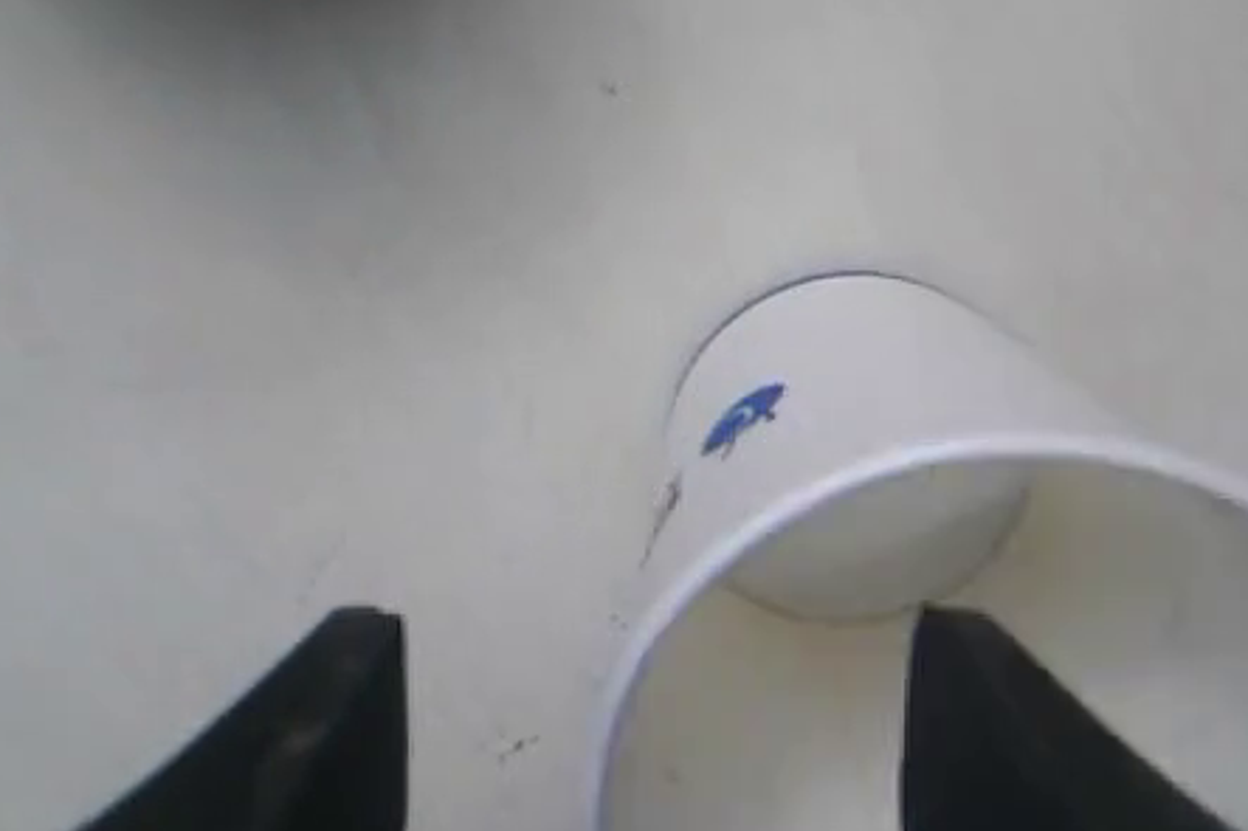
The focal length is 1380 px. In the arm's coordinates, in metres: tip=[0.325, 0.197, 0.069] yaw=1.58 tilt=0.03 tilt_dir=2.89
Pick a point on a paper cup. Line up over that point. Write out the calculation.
Paper cup: at (891, 384)
Going straight down, the gripper lands at: (657, 383)
Error right in the image ≈ 0.022 m
Error up in the image ≈ 0.023 m
Image right, in the arm's axes = (cos(yaw), sin(yaw)) = (cos(1.58), sin(1.58)) = (-0.009, 1.000)
Image up, in the arm's axes = (-sin(yaw), cos(yaw)) = (-1.000, -0.009)
Move = error right · image right + error up · image up = 0.022 · (-0.009, 1.000) + 0.023 · (-1.000, -0.009) = (-0.023, 0.022) m
New position = tip + move = (0.325, 0.197) + (-0.023, 0.022) = (0.302, 0.219) m
Length of the move = √((-0.023)² + 0.022²) = 0.032 m
Lined up before moving (within 0.02 m)? 0.032 ≥ 0.02, so no
